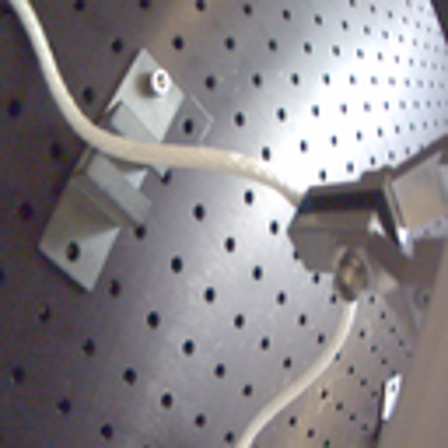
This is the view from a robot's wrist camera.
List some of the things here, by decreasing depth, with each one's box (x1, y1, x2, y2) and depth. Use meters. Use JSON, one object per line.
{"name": "metal screw", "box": [150, 70, 172, 98], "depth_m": 0.175}
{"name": "white cable", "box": [10, 0, 301, 203], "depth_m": 0.135}

